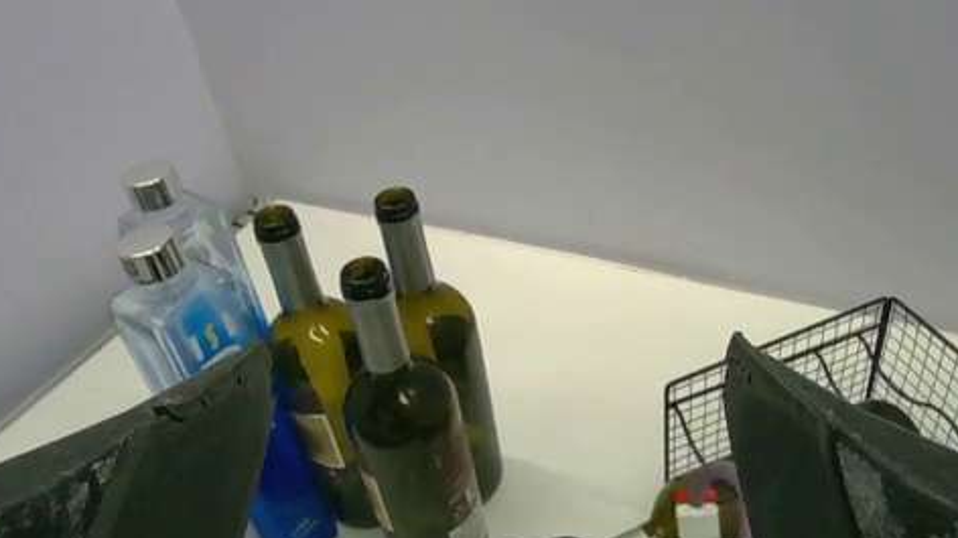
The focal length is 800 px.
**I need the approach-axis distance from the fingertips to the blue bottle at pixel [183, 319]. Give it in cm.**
19.8

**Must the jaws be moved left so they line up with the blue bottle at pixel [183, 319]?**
Yes

